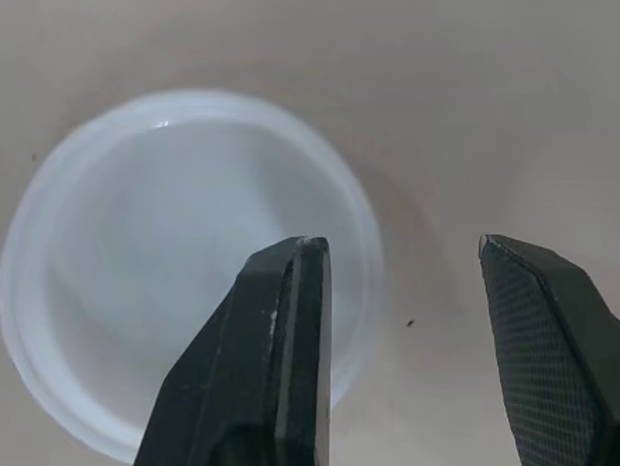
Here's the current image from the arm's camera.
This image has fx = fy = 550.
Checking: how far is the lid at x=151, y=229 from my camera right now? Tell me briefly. The lid at x=151, y=229 lies at roughly 10.0 centimeters from the camera.
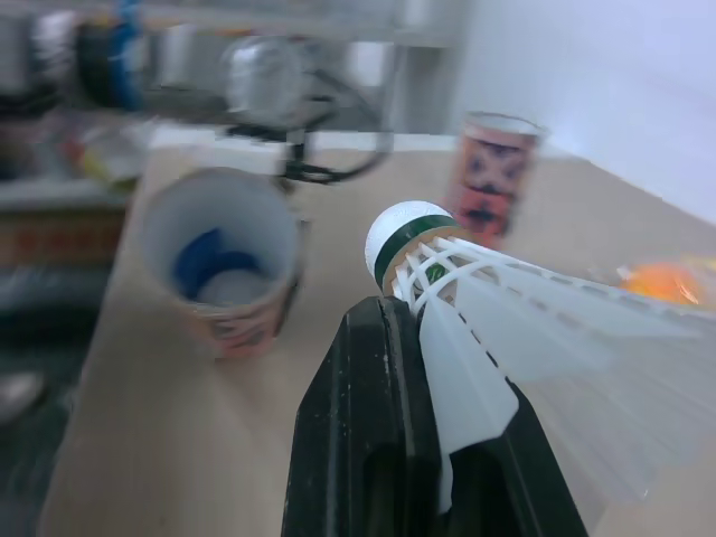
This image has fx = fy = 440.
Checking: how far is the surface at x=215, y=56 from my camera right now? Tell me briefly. The surface at x=215, y=56 lies at roughly 28.8 centimeters from the camera.
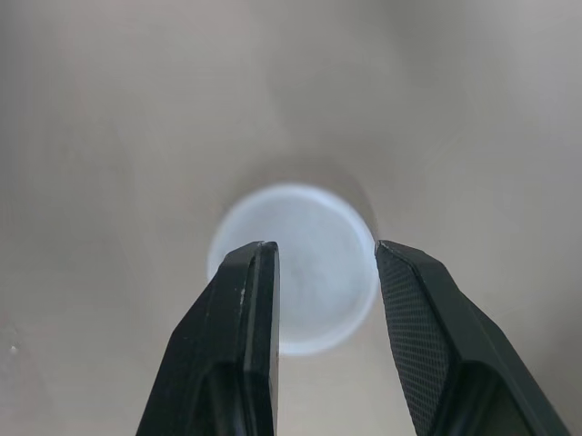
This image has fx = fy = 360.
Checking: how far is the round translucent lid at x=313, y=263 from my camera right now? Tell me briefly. The round translucent lid at x=313, y=263 lies at roughly 13.7 centimeters from the camera.
